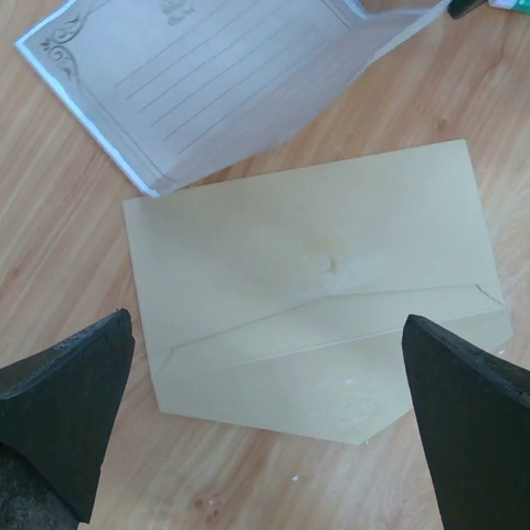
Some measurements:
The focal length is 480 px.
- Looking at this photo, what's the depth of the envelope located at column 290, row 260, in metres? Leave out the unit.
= 0.292
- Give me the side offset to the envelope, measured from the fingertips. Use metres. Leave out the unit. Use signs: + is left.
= -0.013
